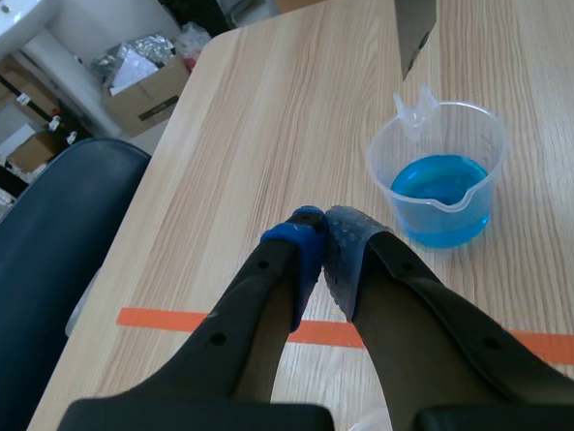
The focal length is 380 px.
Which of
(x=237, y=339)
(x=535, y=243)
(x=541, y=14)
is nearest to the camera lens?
(x=237, y=339)

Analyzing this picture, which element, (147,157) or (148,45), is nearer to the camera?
(147,157)

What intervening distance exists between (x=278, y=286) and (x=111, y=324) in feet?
1.28

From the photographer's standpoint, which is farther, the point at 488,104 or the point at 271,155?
the point at 271,155

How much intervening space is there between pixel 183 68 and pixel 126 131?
1.854 feet

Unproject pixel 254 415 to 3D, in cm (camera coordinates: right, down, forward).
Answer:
(-0.4, 2.4, 4.4)

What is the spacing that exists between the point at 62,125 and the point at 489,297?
7.580ft

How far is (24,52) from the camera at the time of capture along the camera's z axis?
1.98 m

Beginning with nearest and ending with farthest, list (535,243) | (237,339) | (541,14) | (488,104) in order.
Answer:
1. (237,339)
2. (535,243)
3. (488,104)
4. (541,14)

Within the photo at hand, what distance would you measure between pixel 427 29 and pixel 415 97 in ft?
0.85

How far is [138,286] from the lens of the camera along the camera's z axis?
0.43 m

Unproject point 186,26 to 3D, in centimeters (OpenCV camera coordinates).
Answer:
(-63.3, -118.9, 242.2)

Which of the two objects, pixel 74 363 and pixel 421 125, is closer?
pixel 421 125

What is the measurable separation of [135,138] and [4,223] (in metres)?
2.13

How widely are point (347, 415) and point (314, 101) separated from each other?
36.7cm

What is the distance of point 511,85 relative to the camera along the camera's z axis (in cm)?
38.3

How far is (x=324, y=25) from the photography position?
0.59 metres

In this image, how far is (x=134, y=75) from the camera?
7.396ft

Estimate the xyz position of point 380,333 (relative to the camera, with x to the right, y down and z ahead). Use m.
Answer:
(0.024, 0.030, 0.095)

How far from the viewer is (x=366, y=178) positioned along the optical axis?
0.39 meters

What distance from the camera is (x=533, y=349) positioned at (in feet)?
0.82

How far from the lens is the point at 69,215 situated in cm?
51.4

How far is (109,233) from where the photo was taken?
1.790 ft
